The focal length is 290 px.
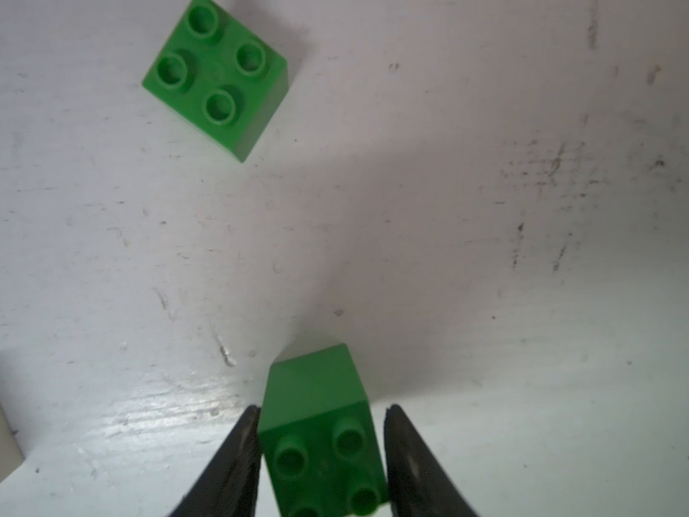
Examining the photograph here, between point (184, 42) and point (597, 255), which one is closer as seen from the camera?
point (184, 42)

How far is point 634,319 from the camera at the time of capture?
139 mm

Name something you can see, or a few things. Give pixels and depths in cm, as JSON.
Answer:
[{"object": "green cube", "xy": [315, 384], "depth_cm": 9.4}]

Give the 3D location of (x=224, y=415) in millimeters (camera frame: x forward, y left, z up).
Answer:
(114, 49, -59)

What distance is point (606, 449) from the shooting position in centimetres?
14.3

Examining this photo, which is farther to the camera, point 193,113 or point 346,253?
point 346,253

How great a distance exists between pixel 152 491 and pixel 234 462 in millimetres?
77

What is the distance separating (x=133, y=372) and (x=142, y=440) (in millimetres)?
26

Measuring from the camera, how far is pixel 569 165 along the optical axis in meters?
0.127

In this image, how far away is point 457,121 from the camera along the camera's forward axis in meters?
0.118

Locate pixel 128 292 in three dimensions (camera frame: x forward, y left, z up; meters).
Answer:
(0.102, 0.081, -0.012)

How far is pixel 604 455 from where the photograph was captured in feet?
0.471

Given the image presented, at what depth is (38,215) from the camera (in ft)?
0.310

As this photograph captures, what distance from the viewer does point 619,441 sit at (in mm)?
144

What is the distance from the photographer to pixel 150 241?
0.102m

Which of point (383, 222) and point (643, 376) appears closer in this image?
point (383, 222)

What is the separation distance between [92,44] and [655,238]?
235 mm

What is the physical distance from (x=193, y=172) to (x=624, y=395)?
20.6 centimetres
